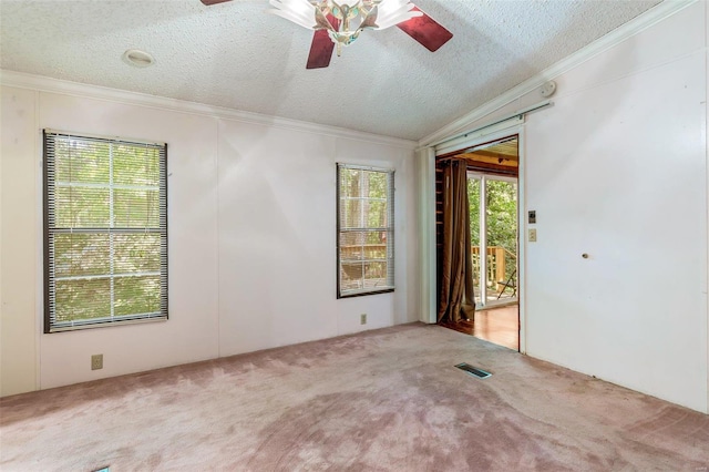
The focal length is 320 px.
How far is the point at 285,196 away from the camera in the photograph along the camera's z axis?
352 cm

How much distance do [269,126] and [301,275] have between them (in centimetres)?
165

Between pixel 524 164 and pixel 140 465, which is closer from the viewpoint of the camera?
pixel 140 465

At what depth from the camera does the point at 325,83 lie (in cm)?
285

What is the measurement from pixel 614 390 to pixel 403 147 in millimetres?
3325

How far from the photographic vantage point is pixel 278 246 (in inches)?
137

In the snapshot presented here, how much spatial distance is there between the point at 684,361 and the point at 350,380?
235 centimetres

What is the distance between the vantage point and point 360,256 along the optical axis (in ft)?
13.2

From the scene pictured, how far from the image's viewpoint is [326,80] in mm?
2801

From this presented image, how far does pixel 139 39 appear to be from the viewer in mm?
2170

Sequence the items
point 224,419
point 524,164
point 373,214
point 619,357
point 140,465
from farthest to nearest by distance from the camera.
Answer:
point 373,214 > point 524,164 > point 619,357 > point 224,419 > point 140,465

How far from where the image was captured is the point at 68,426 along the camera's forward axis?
2061 millimetres

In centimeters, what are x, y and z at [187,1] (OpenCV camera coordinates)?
(-98, -138, 189)

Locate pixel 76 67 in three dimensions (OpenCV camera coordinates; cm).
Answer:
(-207, -126, 240)

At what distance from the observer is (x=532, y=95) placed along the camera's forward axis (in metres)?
3.11

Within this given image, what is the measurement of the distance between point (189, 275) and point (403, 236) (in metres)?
2.59

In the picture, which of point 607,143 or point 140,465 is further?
point 607,143

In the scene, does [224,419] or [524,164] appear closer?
[224,419]

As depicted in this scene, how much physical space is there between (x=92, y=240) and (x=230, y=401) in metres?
1.78

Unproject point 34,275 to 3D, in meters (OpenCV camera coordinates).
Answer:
(-2.48, 0.31, 2.51)

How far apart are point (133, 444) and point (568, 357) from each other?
334cm

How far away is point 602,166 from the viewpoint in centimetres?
262

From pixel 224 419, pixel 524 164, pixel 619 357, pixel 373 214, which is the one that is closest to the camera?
pixel 224 419
